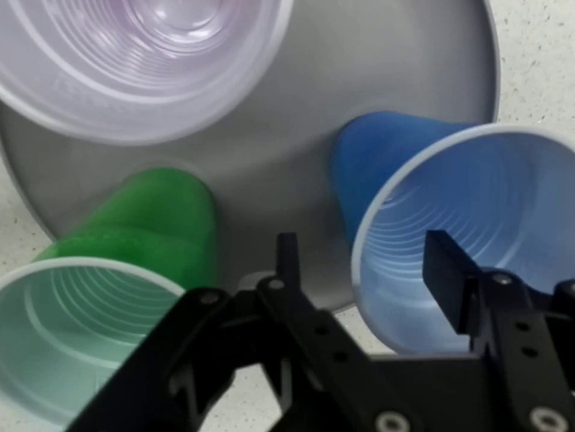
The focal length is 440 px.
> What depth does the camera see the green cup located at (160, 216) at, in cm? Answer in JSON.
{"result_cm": 18.9}
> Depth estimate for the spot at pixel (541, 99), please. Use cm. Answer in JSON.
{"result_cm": 25.4}
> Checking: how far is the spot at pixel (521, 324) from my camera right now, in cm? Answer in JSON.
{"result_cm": 9.6}
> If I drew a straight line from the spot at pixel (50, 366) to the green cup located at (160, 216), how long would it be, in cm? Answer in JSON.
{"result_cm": 8.0}
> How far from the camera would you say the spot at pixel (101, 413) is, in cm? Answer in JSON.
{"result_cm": 7.9}
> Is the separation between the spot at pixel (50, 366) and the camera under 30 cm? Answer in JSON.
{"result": true}
